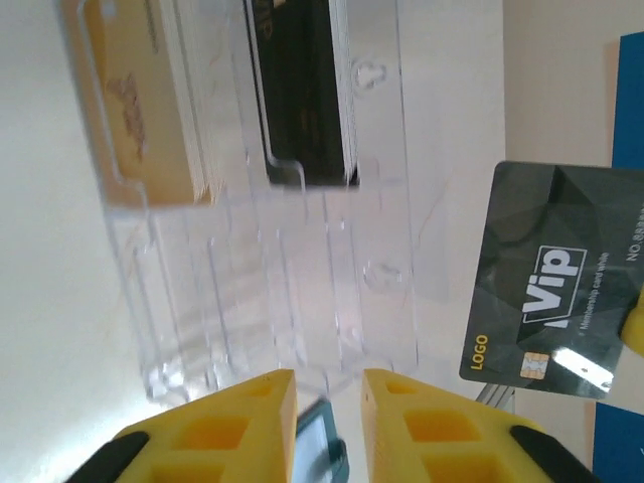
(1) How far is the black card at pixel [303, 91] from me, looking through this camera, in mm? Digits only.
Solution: 161
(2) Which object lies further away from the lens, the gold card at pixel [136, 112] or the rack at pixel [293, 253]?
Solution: rack
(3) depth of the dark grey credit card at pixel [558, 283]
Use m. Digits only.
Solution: 0.144
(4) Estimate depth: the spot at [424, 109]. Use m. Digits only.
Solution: 0.391
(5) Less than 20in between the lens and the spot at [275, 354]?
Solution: yes
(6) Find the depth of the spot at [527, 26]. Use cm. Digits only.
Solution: 55.1
